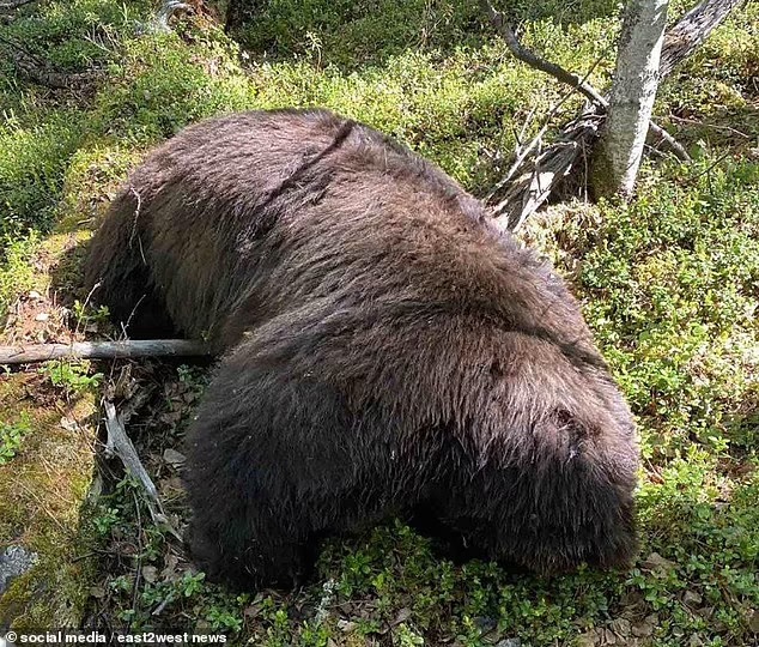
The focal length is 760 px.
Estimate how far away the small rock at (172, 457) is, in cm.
396.9
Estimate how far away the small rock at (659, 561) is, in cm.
310.2
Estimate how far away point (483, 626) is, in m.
2.992
